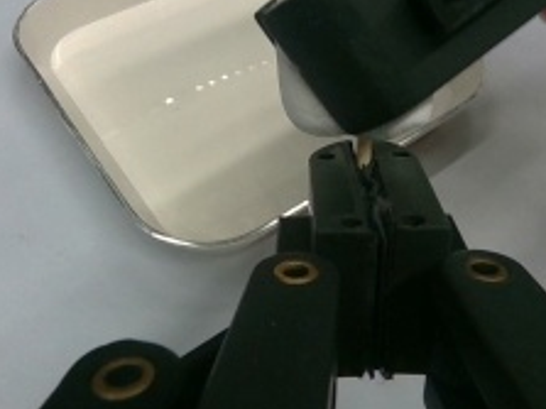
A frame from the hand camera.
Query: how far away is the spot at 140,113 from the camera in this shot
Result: 0.213 metres
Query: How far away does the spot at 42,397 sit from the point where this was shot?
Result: 0.157 metres
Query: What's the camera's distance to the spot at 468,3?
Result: 0.072 metres
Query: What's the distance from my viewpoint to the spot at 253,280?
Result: 0.072 metres
